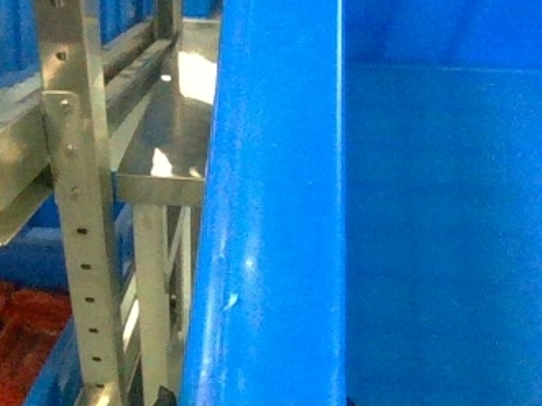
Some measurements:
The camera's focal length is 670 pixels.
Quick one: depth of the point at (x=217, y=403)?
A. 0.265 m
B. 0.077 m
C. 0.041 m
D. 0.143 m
B. 0.077 m
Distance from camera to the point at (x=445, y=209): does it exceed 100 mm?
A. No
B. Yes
B. Yes
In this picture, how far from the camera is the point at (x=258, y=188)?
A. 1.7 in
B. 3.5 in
B. 3.5 in
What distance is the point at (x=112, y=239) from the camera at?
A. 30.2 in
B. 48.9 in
A. 30.2 in
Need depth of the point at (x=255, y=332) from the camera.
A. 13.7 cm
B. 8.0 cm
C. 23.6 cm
B. 8.0 cm
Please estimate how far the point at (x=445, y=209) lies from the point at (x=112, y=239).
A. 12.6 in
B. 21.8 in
B. 21.8 in
